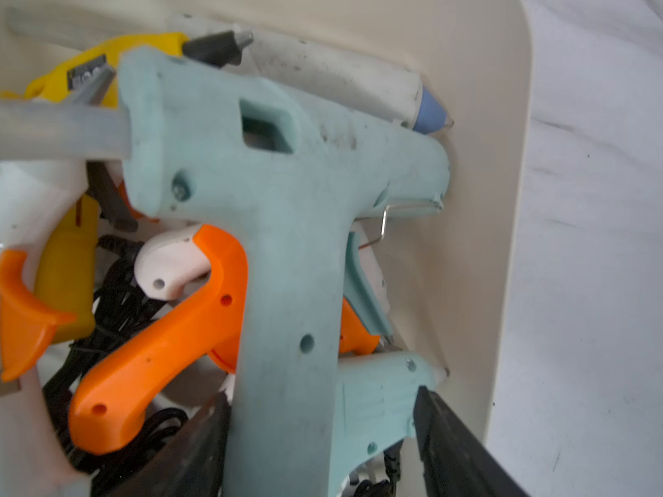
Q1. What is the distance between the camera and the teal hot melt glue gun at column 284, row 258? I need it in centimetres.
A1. 8.5 cm.

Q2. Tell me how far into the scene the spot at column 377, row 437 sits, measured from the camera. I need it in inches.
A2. The camera is 4.8 in from the spot at column 377, row 437.

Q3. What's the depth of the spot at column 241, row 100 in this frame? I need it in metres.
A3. Close to 0.082 m.

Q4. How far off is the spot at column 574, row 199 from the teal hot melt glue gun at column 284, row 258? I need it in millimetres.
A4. About 262 mm.

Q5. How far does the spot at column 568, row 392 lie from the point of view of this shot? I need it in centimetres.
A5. It's roughly 22.7 cm from the lens.

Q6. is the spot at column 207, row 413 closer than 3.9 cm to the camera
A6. nope

